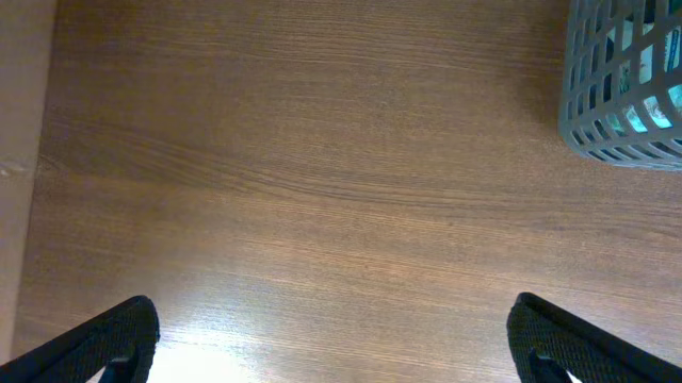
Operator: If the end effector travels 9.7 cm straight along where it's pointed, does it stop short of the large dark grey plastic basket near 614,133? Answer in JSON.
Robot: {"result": true}
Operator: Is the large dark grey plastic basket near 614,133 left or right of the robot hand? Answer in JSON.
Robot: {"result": "right"}
